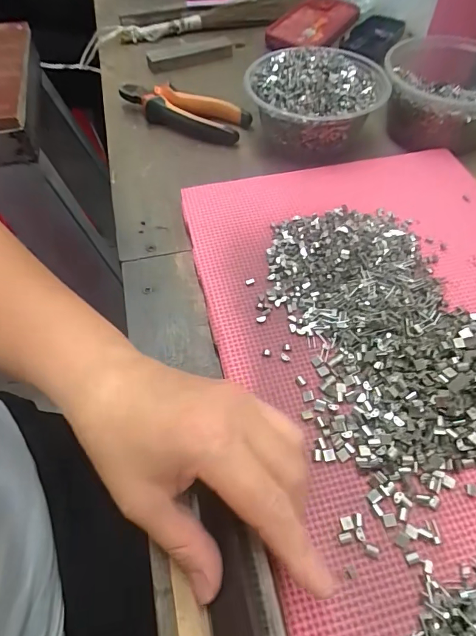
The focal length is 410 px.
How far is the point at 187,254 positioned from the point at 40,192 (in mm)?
391

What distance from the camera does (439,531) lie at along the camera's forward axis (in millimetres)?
215

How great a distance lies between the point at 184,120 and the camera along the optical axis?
43.8 cm

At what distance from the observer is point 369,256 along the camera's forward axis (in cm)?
29.9

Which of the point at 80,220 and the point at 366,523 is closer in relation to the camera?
the point at 366,523

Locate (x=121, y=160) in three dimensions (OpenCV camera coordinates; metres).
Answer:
(-0.120, -0.161, 0.422)

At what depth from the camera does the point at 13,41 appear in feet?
2.01

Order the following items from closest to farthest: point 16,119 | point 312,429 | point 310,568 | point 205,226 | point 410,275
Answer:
1. point 310,568
2. point 312,429
3. point 410,275
4. point 205,226
5. point 16,119

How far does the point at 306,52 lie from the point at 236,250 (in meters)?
0.21

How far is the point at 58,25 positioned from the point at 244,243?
860 mm

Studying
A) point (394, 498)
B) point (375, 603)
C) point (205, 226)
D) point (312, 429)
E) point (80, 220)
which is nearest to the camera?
point (375, 603)

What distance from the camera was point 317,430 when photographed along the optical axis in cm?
24.5

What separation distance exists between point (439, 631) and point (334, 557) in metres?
0.05

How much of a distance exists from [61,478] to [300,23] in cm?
64.8

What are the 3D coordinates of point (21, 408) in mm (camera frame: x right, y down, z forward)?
(-199, 83, 378)

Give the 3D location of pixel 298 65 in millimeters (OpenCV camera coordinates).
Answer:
(57, -234, 382)

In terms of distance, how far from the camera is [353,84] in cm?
37.5

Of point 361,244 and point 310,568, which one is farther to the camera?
point 361,244

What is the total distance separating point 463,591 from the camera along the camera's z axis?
197 mm

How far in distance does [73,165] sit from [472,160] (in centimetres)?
87.2

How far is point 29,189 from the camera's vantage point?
610 mm

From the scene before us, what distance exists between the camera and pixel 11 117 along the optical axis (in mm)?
532

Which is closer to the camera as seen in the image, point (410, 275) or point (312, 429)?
point (312, 429)
